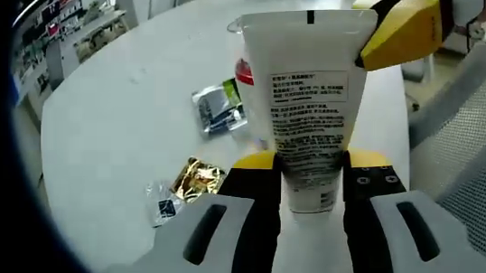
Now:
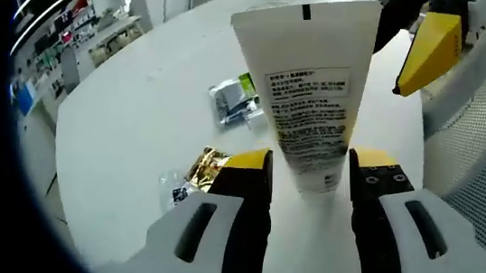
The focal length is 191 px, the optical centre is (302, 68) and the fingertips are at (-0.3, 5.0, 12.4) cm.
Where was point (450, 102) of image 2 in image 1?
[436, 115]
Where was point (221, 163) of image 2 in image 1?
[206, 174]
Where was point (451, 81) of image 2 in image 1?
[438, 94]
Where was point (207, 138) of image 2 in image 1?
[190, 148]
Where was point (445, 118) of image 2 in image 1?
[431, 130]
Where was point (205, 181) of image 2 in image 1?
[190, 193]
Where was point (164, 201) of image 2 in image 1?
[151, 212]
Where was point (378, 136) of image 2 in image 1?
[366, 143]
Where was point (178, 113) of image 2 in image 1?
[161, 119]
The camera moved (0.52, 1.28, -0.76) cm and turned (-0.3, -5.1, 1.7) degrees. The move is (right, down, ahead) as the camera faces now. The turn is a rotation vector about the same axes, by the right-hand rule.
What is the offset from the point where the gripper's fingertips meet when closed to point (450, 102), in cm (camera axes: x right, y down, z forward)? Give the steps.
In image 1: (436, 115)
Lens distortion: too large to triangulate
Depth ≈ 20.1 cm
Right of the camera ≈ 20.1 cm
Down from the camera ≈ 4.7 cm
Offset = (right, down, depth) − fingertips = (20.1, 4.7, 20.1) − (-0.3, 5.0, 12.4) = (20.4, -0.3, 7.7) cm
Between the fingers? no
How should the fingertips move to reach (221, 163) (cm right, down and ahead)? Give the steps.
In image 1: (206, 174)
Lens distortion: too large to triangulate
Depth ≈ 20.2 cm
Right of the camera ≈ -10.1 cm
Down from the camera ≈ 11.8 cm
Offset = (right, down, depth) − fingertips = (-10.1, 11.8, 20.2) − (-0.3, 5.0, 12.4) = (-9.8, 6.8, 7.8) cm
Between the fingers? no
